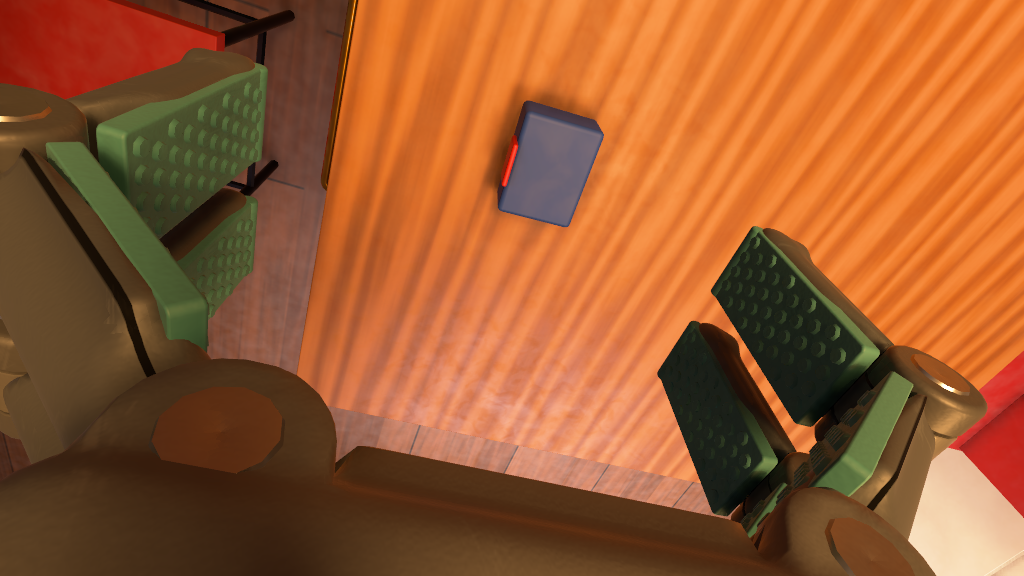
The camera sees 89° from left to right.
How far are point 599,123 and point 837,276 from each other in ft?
1.379

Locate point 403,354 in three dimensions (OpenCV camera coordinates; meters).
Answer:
(-0.165, 0.101, 0.795)

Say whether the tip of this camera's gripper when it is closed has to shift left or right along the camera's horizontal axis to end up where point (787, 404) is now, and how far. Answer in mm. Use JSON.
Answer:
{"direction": "right", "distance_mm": 57}

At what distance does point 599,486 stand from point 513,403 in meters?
1.702

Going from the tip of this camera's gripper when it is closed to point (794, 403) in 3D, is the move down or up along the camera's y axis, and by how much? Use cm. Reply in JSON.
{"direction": "down", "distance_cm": 3.2}

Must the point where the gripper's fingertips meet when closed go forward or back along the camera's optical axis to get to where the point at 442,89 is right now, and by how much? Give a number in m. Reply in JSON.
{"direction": "forward", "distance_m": 0.457}

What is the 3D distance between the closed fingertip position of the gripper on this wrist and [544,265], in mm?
590

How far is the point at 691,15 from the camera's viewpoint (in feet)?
1.813

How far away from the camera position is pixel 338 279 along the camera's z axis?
28.27 inches

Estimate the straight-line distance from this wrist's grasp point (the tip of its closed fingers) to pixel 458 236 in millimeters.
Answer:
566

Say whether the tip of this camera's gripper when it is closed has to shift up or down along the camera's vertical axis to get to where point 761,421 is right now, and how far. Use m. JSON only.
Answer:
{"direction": "down", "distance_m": 0.039}

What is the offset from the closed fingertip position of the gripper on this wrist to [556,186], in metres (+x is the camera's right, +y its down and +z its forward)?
(0.054, -0.105, 0.466)

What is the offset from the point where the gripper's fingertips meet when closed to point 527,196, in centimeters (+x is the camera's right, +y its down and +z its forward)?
(2.1, -9.5, 47.2)

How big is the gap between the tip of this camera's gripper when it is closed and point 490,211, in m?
0.548

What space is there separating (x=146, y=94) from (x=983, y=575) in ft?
8.562

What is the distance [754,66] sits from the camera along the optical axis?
583mm

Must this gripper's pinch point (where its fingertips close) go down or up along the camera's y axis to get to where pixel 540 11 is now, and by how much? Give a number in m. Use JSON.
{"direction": "up", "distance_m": 0.278}

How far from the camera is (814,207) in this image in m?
0.681

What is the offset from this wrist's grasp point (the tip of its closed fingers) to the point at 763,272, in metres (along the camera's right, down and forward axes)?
(0.060, 0.007, -0.011)

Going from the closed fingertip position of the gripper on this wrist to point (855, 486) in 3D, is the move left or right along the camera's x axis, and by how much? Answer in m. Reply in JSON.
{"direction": "right", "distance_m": 0.043}
